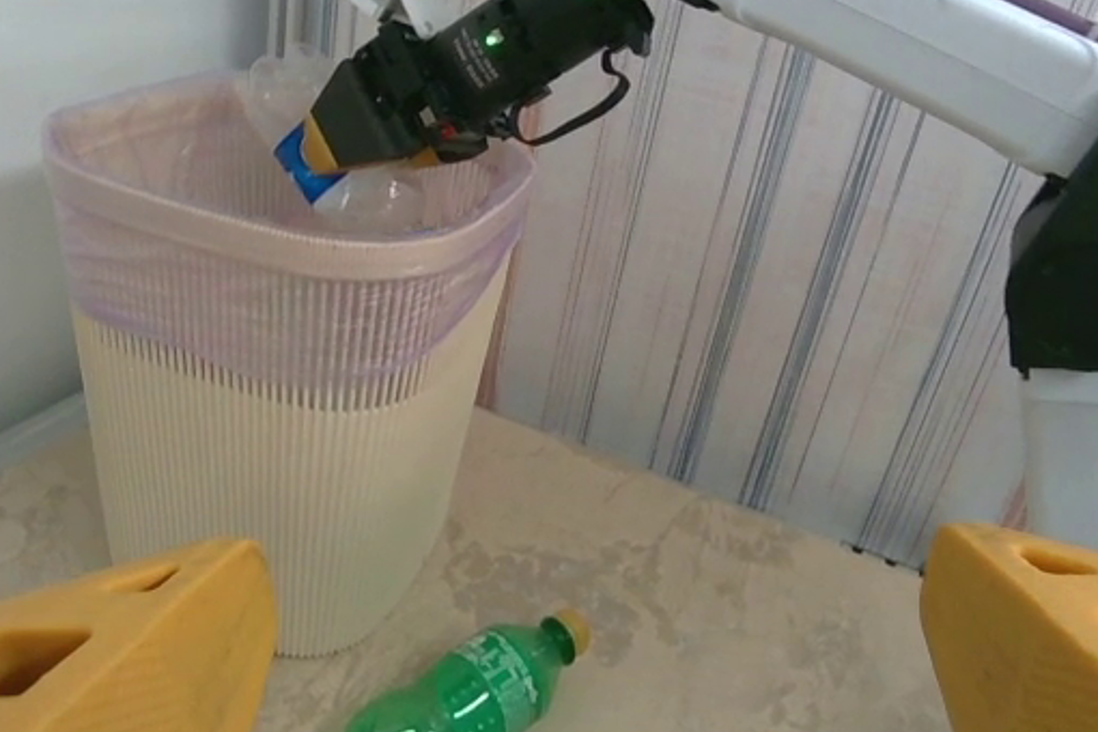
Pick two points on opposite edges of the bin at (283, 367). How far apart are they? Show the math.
Actual size ≈ 22.4 cm
Edges: (74, 317), (469, 417)
Size in pixels = √((469 - 74)² + (417 - 317)²) = 407 px
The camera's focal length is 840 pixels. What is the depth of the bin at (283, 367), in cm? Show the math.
Distance = focal length · actual size / size in pixels = 840 · 22.4 / 407 = 46.2 cm
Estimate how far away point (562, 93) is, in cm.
76.1
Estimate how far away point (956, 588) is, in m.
0.085
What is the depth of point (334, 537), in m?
0.490
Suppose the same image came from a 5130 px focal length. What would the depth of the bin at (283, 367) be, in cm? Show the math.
Distance = focal length · actual size / size in pixels = 5130 · 22.4 / 407 = 282.3 cm
